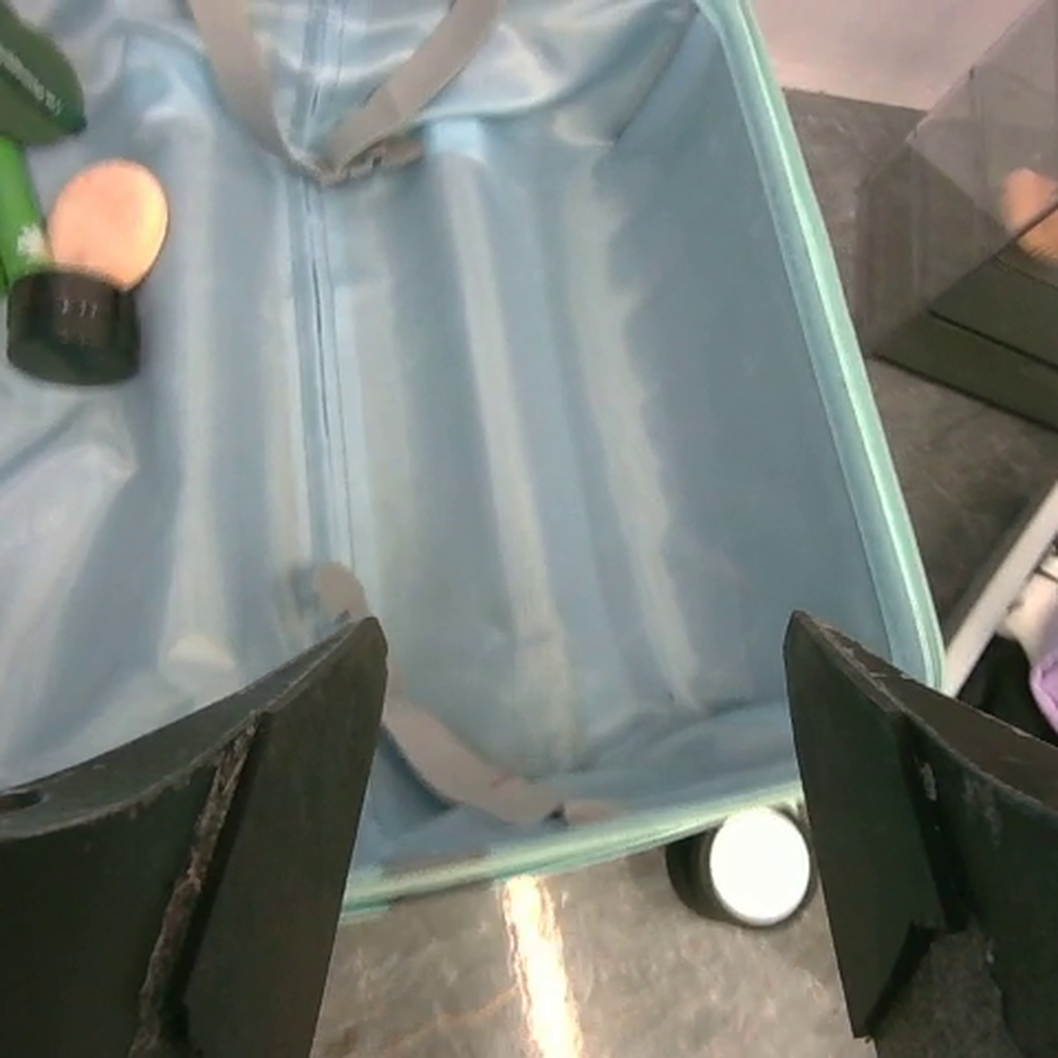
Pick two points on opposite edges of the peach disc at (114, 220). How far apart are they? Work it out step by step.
True span ≈ 4.7 cm
Endpoints: (56, 201), (163, 236)
Apparent span = √((163 - 56)² + (236 - 201)²) = 113 px
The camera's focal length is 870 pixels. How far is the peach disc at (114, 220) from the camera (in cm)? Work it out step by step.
Depth = focal length × true span / apparent span = 870 × 4.7 / 113 = 36.2 cm
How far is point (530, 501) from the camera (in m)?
0.413
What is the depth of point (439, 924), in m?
0.354
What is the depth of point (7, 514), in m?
0.333
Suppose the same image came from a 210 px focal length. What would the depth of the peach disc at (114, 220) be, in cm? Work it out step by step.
Depth = focal length × true span / apparent span = 210 × 4.7 / 113 = 8.7 cm
